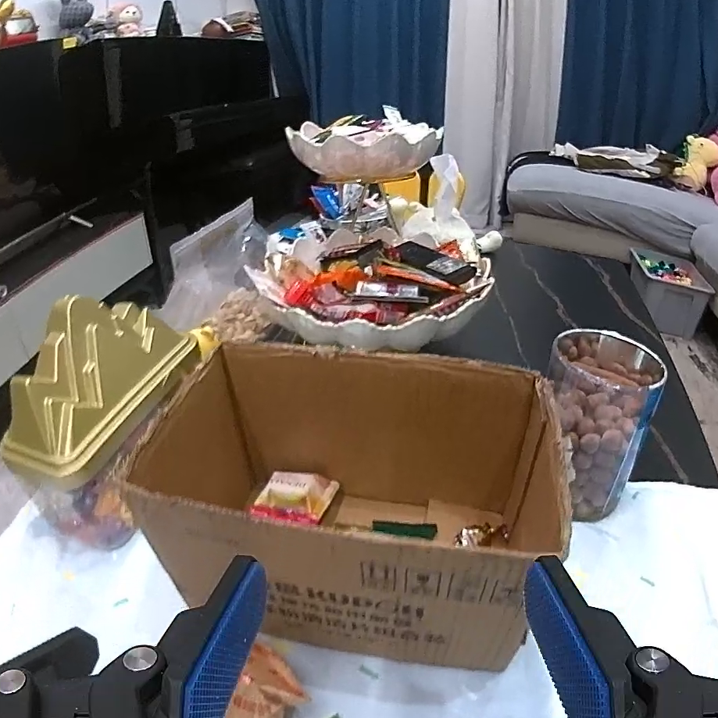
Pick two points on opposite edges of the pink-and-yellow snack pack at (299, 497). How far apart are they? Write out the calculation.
Real size ≈ 5.6 cm
Edge pixels: (261, 489), (330, 505)
Apparent size = sqrt((330 - 261)^2 + (505 - 489)^2) = 71 px
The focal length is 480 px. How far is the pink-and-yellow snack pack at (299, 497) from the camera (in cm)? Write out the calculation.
Depth = focal length * real size / apparent size = 480 * 5.6 / 71 = 37.9 cm
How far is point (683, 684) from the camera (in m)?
0.065
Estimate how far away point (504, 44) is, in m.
1.763
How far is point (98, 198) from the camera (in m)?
1.438
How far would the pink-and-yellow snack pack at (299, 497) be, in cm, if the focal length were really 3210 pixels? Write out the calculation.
Depth = focal length * real size / apparent size = 3210 * 5.6 / 71 = 253.2 cm
